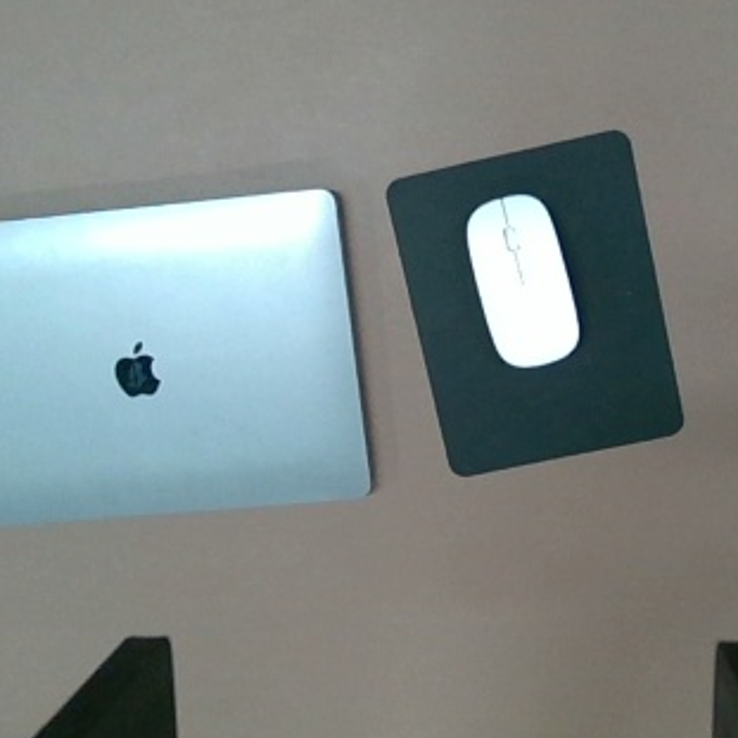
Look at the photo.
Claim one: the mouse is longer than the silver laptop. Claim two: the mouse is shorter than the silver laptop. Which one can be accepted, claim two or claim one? Claim two
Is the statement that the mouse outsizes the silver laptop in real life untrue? Yes
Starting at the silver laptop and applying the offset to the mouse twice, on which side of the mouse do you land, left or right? Right
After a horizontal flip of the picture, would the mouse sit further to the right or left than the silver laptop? Left
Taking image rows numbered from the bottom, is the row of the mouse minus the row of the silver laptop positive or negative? Positive
